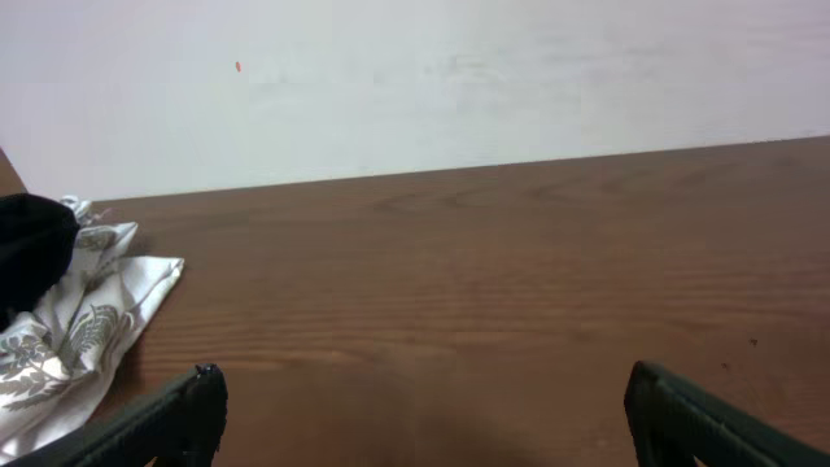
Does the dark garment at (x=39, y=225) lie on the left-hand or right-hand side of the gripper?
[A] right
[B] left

[B]

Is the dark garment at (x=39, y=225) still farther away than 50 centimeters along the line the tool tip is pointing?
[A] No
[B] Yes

[A]

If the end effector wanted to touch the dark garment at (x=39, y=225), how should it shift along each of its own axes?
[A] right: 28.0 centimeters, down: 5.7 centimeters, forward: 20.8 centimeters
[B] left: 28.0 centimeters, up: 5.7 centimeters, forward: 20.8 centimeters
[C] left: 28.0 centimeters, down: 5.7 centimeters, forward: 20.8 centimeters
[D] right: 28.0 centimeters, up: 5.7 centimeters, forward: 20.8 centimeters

[C]

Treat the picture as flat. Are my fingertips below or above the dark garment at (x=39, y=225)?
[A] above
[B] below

[B]

